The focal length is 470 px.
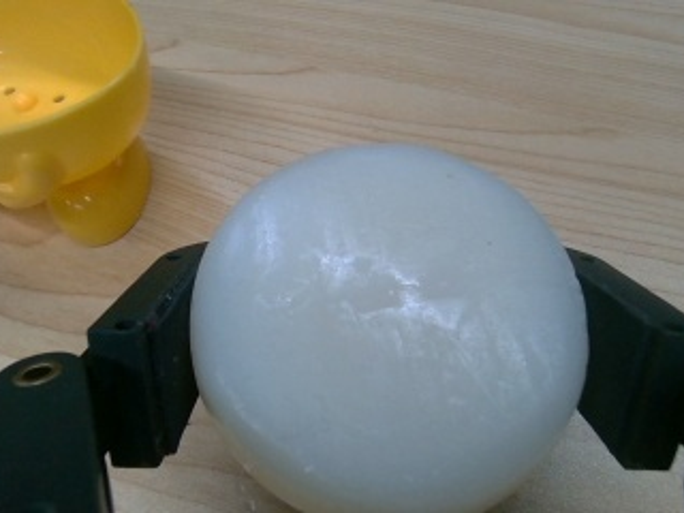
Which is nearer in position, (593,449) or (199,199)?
(593,449)

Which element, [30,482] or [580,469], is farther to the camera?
[580,469]

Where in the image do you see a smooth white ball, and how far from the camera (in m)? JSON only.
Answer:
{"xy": [392, 325], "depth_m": 0.067}

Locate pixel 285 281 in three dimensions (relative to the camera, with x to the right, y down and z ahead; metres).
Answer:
(-0.009, 0.004, 0.070)

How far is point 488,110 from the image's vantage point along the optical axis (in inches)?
6.72

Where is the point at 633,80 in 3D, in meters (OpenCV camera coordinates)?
(0.109, -0.066, 0.174)

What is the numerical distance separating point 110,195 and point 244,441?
10.8cm

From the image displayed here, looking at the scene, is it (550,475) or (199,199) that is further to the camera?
(199,199)

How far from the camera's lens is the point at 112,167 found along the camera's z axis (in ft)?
0.47

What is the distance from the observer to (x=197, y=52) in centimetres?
19.7

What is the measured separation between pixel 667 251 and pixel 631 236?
0.034ft

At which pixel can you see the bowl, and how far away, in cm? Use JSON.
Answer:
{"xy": [1, 101], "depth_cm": 15.5}

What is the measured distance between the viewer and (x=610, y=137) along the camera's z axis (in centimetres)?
16.1

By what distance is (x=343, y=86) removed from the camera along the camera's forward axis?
181 mm

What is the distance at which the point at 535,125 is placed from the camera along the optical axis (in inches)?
6.52

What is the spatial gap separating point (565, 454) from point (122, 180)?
14.9cm

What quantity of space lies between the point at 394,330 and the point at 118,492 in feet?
0.31

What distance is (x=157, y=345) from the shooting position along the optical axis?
68 mm

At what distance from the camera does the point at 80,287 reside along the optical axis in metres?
0.14
